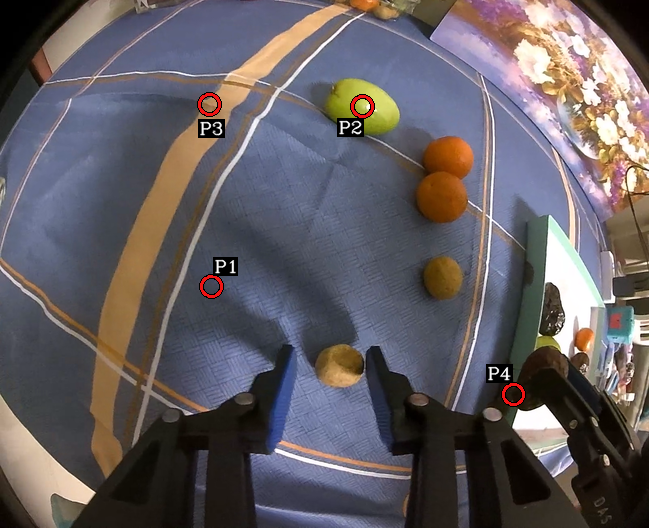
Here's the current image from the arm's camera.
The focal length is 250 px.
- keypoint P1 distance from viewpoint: 12.0 centimeters
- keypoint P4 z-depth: 10.7 centimeters
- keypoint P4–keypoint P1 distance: 18.3 centimeters
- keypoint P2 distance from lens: 12.3 centimeters
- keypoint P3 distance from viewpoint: 12.4 centimeters
